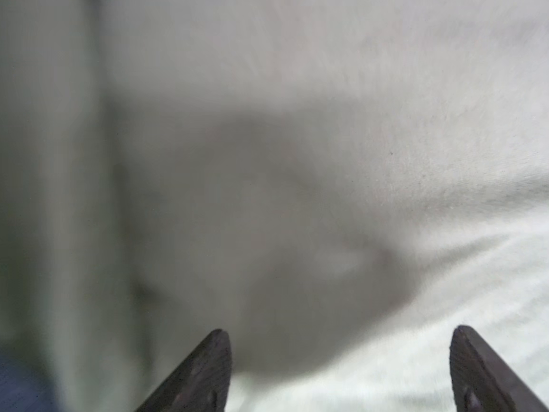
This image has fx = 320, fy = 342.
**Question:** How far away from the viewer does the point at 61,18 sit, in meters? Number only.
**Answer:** 0.095

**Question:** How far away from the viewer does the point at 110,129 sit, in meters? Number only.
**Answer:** 0.101

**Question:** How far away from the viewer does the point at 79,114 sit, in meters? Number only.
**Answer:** 0.100

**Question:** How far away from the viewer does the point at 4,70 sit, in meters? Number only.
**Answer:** 0.098

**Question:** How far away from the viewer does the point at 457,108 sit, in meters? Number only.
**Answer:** 0.095

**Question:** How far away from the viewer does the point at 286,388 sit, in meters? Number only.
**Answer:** 0.120

